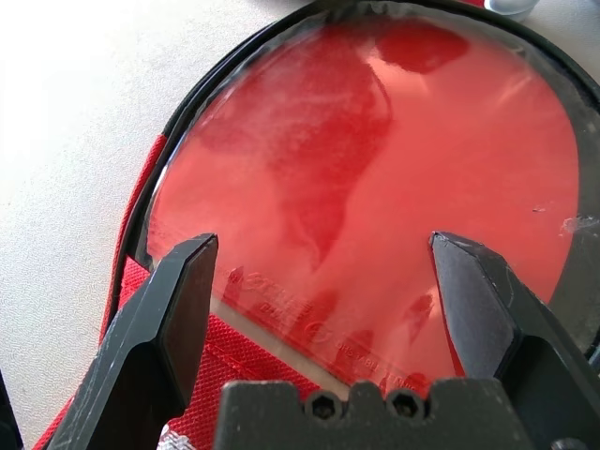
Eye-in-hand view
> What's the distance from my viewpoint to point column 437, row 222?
142 millimeters
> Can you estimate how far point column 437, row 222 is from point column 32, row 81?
248 millimeters
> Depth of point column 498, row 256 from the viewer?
98 millimeters
